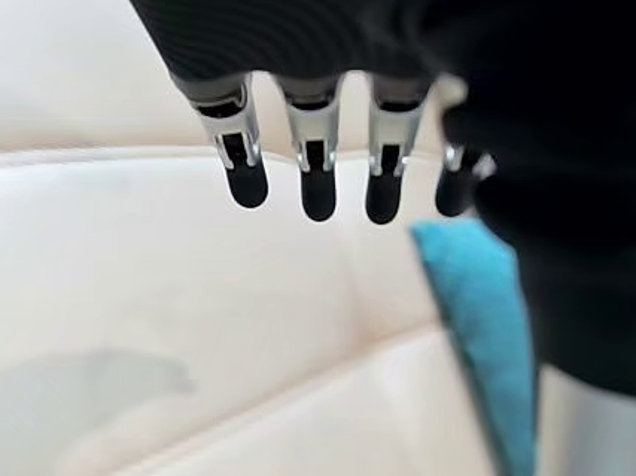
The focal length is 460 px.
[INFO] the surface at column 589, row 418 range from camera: 55 mm.
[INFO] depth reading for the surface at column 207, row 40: 87 mm.
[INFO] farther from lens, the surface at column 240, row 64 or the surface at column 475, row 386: The surface at column 475, row 386.
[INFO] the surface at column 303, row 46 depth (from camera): 83 mm.
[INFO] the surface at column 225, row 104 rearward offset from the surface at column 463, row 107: 76 mm.
